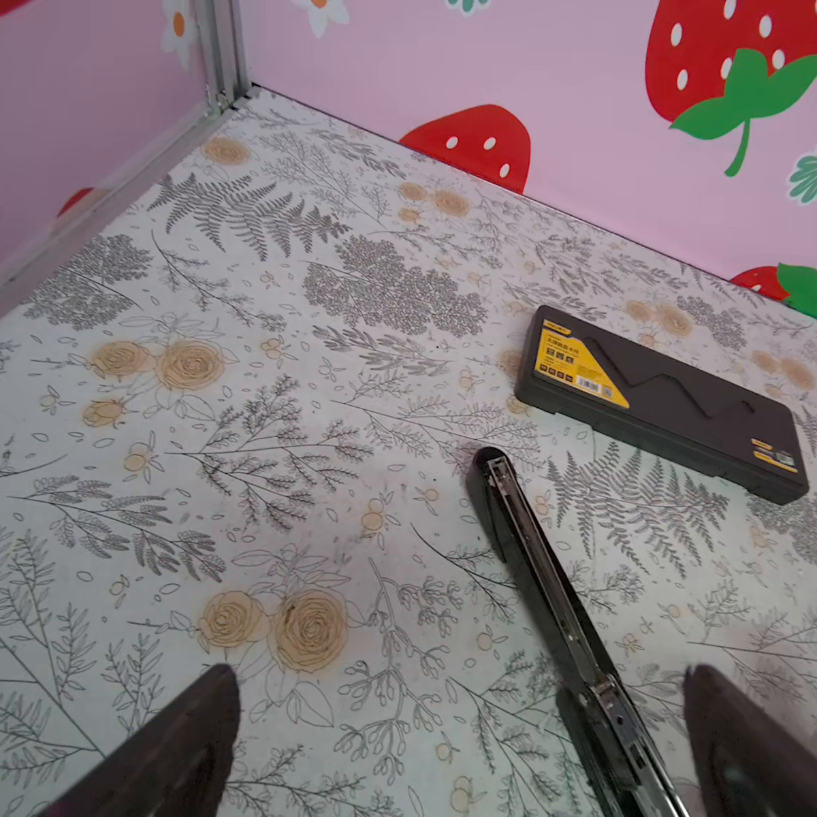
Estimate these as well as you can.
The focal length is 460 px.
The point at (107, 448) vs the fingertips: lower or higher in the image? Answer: The point at (107, 448) is higher in the image.
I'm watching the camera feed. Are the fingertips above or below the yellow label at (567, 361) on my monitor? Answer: In the image, the fingertips are below the yellow label at (567, 361).
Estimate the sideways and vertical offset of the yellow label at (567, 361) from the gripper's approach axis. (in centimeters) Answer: It's 8.6 cm to the right and 3.2 cm down in the gripper's frame.
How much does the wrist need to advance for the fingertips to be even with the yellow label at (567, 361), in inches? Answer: Approximately 11.3 in.
